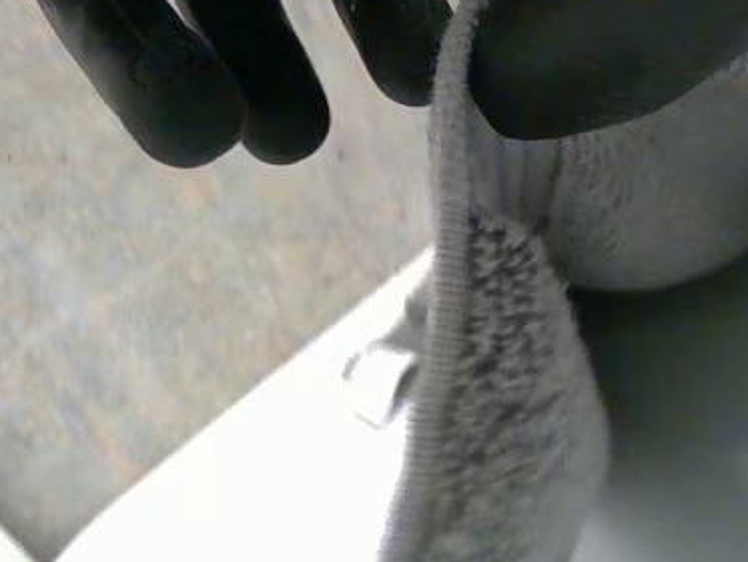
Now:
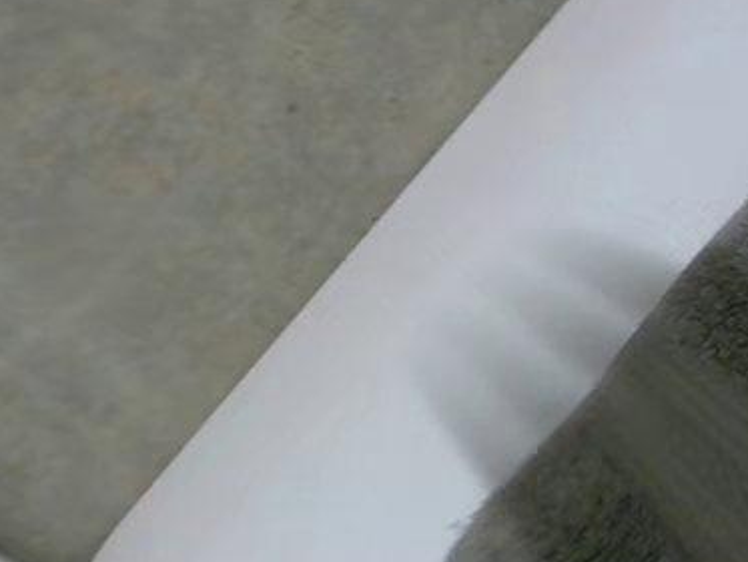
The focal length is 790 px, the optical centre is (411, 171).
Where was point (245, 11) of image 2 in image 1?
[316, 60]
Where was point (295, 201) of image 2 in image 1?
[328, 240]
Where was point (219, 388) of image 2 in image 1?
[224, 400]
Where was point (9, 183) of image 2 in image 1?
[77, 174]
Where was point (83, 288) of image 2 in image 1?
[121, 281]
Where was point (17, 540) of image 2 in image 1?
[10, 505]
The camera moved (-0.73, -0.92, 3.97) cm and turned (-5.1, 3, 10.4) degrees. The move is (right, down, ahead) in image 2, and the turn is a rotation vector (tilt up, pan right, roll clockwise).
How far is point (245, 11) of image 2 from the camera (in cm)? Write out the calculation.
Match in image 1: (316, 60)
Lens distortion: small
With the camera's turn undone = (316, 60) rotated by (5.1, -3, -10.4) degrees = (247, 10)
Parallax in x = 247 - 245 = 2 px, too small to triangulate
Depth by eye ≈ 52.8 cm
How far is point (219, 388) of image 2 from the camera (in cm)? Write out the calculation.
Match in image 1: (224, 400)
Lens distortion: small
With the camera's turn undone = (224, 400) rotated by (5.1, -3, -10.4) degrees = (223, 361)
Parallax in y = 361 - 388 = -27 px
Pixels from centre = 361 - 171 = 190 px
Depth = (focal length × move down - pixels from centre × move ahead) / parallax = (790 × (-0.92) - 190 × 3.97) / (-27) = (-726.8 - 754.3) / (-27) = -1481.1 / (-27) = 54.9 cm
